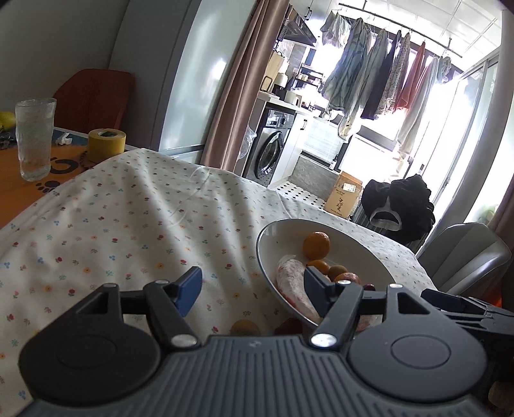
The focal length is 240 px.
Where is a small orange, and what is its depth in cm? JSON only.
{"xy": [316, 243], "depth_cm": 31.0}
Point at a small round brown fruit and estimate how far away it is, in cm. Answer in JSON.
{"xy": [336, 269], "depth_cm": 28.1}
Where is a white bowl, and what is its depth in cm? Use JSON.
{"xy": [281, 238], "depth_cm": 31.3}
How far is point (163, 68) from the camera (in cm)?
75.5
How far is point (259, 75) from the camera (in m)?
1.10
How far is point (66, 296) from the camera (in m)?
0.15
